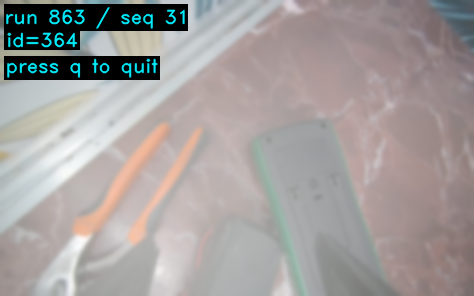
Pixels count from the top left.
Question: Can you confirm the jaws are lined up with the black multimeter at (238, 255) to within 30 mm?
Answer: no

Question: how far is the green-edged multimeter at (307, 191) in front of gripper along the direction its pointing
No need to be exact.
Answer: 58 mm

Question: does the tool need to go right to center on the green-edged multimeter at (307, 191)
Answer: yes

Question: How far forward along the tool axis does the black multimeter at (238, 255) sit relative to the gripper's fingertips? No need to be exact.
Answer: 18 mm

